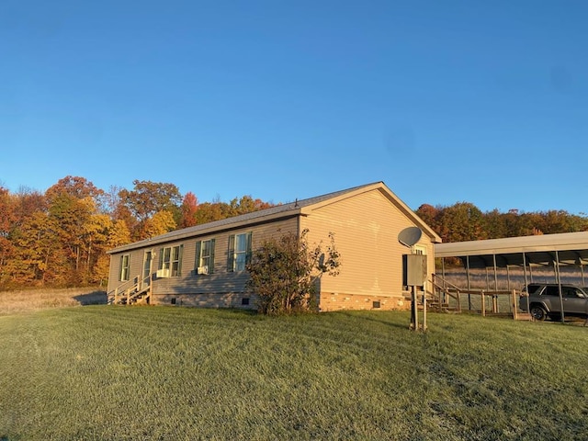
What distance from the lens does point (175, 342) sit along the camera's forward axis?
9016 mm

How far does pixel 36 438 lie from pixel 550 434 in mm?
5244

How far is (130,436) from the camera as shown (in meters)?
4.54

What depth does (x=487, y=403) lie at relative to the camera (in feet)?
17.4

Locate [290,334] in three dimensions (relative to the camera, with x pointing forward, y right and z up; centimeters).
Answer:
(922, -7, -238)

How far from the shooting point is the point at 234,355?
771 centimetres

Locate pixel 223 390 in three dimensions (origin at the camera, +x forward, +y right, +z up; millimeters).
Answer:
(5926, -938, -2263)

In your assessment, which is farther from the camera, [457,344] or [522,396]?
[457,344]

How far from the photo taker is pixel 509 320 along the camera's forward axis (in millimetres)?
13711

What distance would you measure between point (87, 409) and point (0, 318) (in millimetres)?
14927

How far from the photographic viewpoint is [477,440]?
436cm

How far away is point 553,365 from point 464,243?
1403cm

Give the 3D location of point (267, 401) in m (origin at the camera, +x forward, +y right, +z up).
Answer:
(5.44, -0.32, -2.22)

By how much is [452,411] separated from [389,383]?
3.49 feet

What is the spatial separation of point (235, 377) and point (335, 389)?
154 centimetres

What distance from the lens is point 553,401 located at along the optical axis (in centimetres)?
539

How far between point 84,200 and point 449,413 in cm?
4722

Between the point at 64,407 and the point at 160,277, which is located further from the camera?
the point at 160,277

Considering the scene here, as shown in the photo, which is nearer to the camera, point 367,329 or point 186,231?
point 367,329

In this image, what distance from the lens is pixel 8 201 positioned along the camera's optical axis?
44031 mm

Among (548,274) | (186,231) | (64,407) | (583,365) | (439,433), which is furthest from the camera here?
(548,274)

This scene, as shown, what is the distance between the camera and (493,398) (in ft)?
18.0

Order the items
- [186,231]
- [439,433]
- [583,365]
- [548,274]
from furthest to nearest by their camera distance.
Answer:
[548,274]
[186,231]
[583,365]
[439,433]
